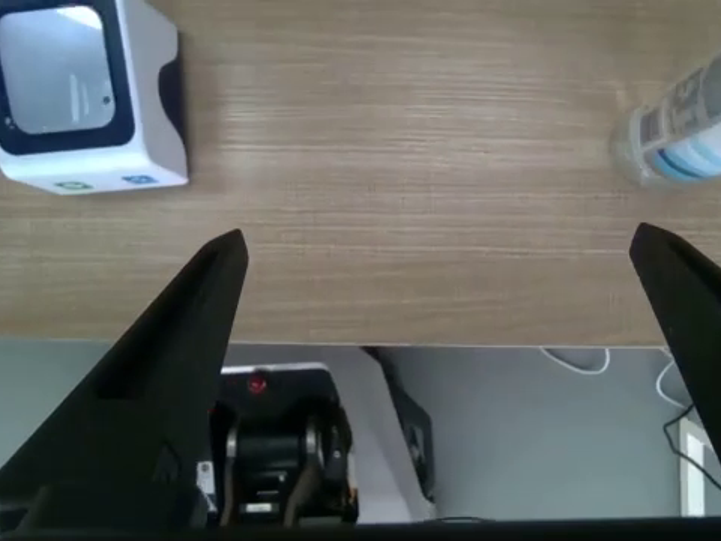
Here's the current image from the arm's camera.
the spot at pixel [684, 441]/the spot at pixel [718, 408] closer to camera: the spot at pixel [718, 408]
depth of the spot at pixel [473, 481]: 101.6 centimeters
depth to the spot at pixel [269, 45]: 34.1 centimeters
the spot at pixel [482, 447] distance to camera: 101.5 centimeters
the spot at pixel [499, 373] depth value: 101.2 centimeters
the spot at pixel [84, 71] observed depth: 29.4 centimeters
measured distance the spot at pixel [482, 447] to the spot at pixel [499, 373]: 15.8 centimeters
